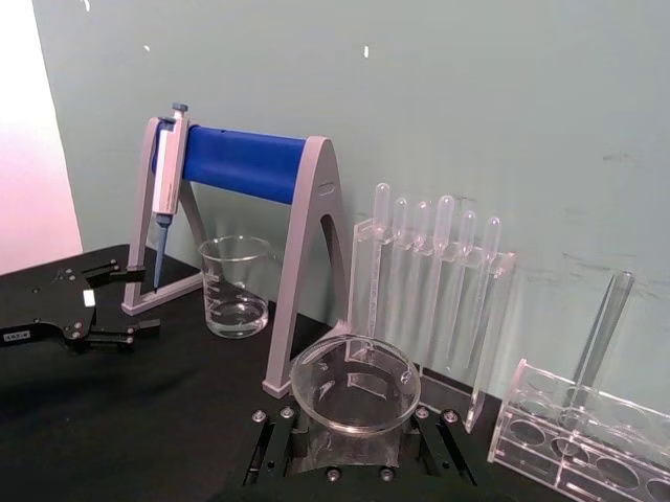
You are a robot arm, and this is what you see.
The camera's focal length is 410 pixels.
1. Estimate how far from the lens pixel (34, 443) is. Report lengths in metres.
About 0.381 m
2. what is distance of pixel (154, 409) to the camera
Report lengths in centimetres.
About 42.7 cm
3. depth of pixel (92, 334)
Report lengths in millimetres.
About 360 mm
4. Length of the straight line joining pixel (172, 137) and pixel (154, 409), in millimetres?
About 312 mm
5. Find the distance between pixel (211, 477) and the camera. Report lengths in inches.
About 14.0 in
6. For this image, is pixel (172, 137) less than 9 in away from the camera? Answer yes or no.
No
